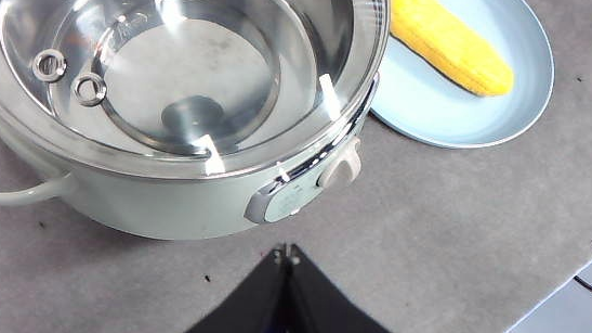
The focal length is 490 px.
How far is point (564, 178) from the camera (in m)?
0.43
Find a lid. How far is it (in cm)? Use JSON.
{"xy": [289, 21], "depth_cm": 37.9}
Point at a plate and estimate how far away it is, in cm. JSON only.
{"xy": [516, 107], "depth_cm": 43.9}
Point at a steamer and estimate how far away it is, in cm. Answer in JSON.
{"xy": [165, 205], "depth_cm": 26.7}
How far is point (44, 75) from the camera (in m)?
0.28
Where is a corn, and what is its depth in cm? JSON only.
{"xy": [451, 40], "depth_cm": 42.5}
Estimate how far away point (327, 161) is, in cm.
28.3
